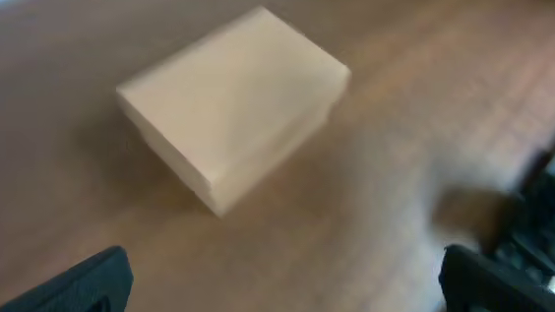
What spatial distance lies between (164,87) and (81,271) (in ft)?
0.86

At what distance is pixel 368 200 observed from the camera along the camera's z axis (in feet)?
1.26

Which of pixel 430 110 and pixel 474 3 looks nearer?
pixel 430 110

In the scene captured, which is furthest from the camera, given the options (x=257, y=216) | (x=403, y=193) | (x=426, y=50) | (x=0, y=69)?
(x=426, y=50)

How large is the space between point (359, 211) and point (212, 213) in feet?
0.56

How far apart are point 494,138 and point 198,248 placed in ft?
1.41

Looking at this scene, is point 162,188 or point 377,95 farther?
point 377,95

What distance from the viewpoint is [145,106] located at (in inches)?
11.86

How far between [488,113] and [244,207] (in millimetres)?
390

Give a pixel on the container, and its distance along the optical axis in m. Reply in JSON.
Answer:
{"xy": [232, 98], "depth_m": 0.313}

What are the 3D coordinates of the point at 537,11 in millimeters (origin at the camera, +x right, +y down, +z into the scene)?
(520, -289, 606)

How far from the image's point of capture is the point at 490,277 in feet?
0.24

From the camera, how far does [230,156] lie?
0.28m

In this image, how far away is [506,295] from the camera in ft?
0.22

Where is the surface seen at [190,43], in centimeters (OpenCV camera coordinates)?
(-13.2, -17.0, 48.4)

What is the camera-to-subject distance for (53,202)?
1.163 feet

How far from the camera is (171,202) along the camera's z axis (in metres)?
0.36

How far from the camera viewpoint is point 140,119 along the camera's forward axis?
31.2 cm
